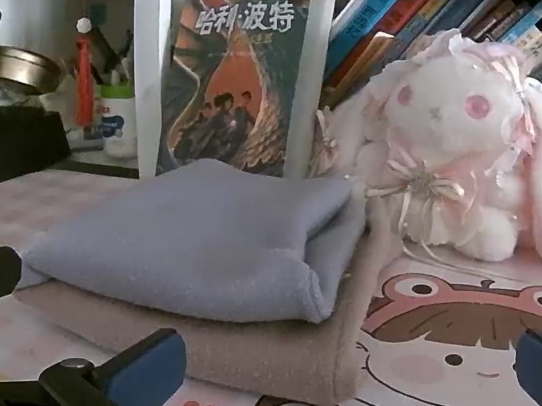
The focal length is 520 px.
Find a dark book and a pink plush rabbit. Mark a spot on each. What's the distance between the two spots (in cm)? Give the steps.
Dark book: pixel (244, 67), depth ≈ 46.7 cm
Pink plush rabbit: pixel (477, 166), depth ≈ 37.4 cm
Offset in the image plane ≈ 21.9 cm
Depth offset = 46.7 − 37.4 = 9.3 cm
Total distance = √(offset in the image plane² + depth offset²) = √(21.9² + 9.3²) = 23.8 cm
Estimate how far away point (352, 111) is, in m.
0.457
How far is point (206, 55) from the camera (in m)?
0.491
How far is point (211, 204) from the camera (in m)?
0.333
